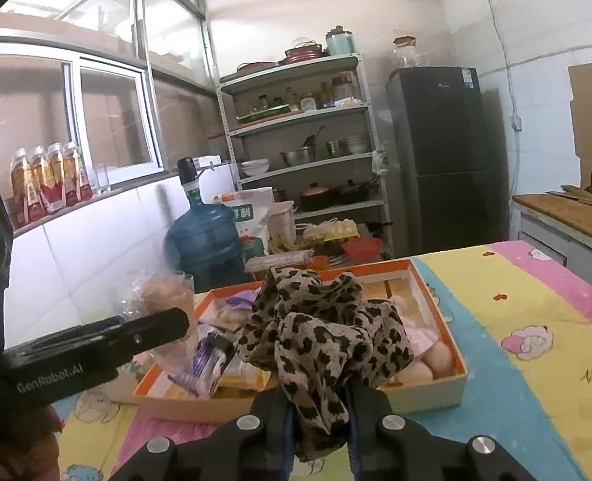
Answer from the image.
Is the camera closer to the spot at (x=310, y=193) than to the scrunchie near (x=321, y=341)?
no
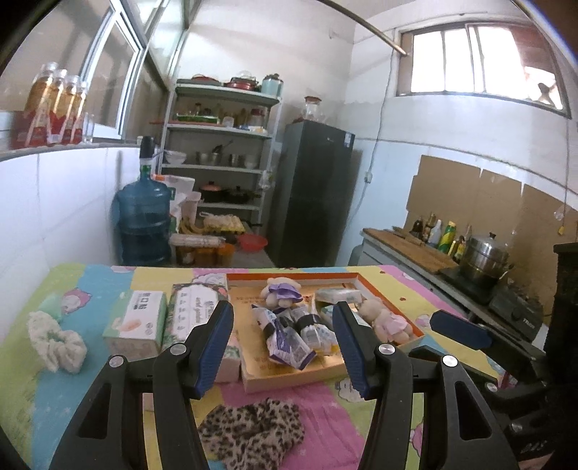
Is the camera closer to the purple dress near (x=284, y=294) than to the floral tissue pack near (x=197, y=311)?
no
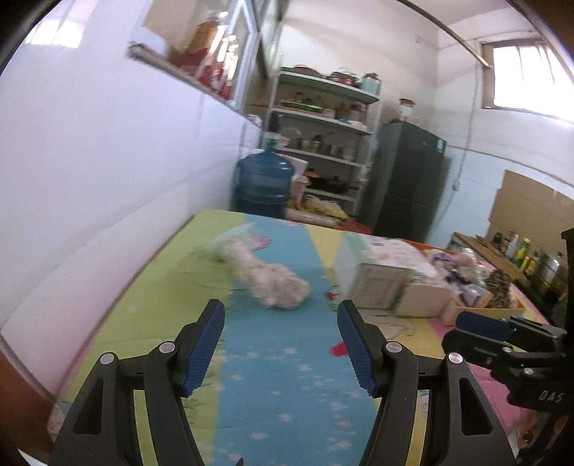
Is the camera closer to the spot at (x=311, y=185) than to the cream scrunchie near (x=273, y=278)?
no
